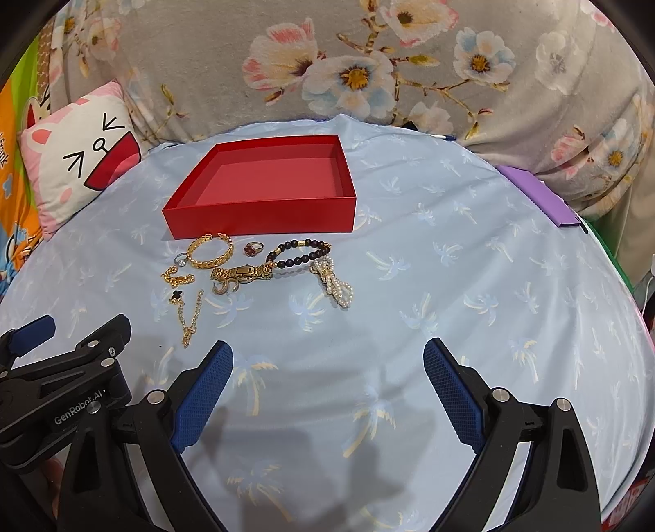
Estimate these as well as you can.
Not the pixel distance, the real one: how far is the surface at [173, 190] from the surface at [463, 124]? 69.4 cm
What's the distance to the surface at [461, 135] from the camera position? 53.8 cm
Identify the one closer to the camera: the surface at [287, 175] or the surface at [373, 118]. the surface at [287, 175]
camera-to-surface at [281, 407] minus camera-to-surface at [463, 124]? -34.1 cm
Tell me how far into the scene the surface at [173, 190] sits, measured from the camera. 38.9 cm
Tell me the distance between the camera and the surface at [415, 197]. 38.0 cm
